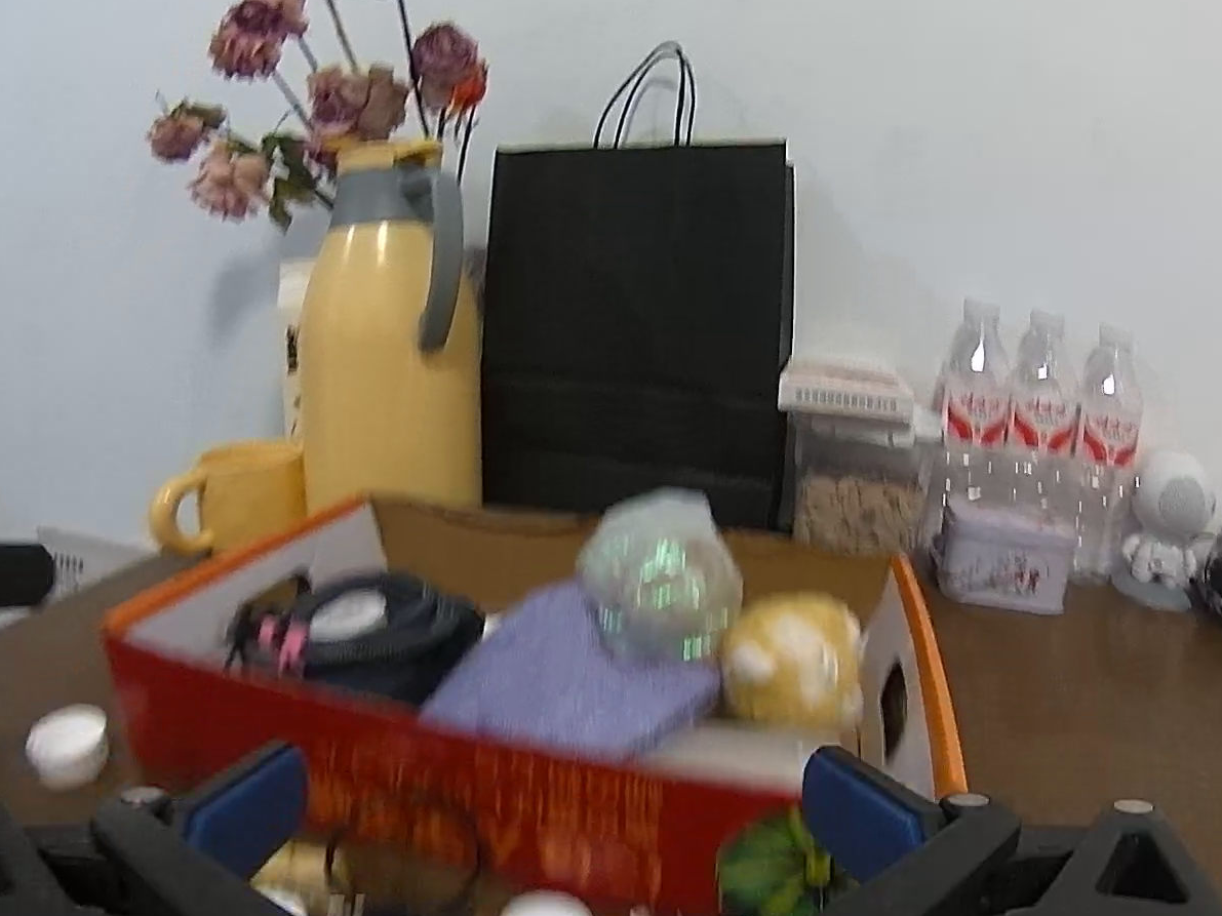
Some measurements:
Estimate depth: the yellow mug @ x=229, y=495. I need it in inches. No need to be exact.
I'd estimate 22 inches.
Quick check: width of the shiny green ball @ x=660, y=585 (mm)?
60 millimetres or so.
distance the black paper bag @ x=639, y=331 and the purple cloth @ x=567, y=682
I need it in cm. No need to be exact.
roughly 38 centimetres
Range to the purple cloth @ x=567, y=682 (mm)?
Roughly 292 millimetres.
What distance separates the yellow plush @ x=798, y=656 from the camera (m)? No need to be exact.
Maybe 0.27 metres.
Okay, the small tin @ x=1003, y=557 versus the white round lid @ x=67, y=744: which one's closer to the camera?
The white round lid, by the look of it.
